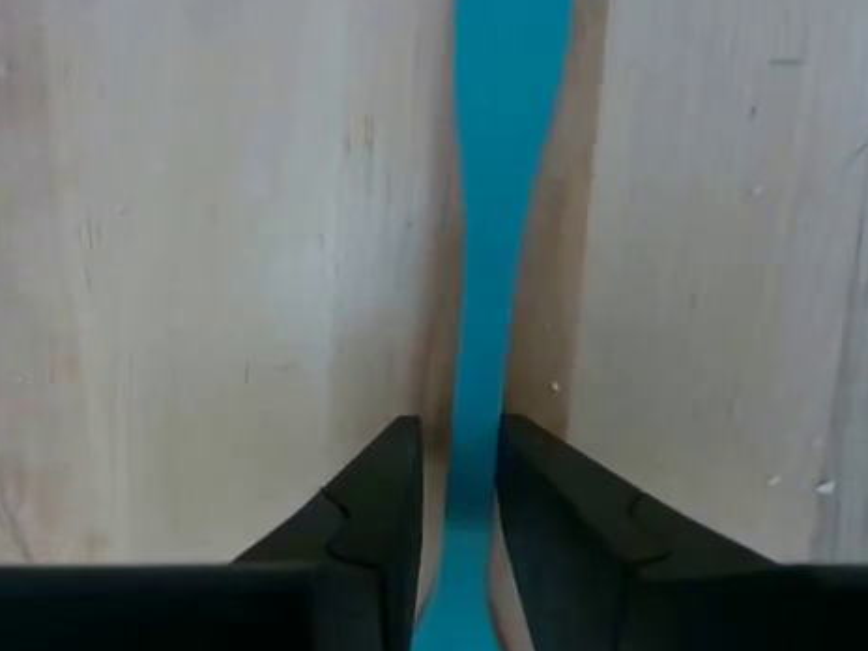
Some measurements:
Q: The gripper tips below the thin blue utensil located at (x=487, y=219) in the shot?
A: yes
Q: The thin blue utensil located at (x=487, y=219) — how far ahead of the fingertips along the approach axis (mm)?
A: ~6 mm
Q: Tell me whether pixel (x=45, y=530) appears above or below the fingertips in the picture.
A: below
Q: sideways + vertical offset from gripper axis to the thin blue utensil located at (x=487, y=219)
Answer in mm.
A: 3 mm to the right, 39 mm up
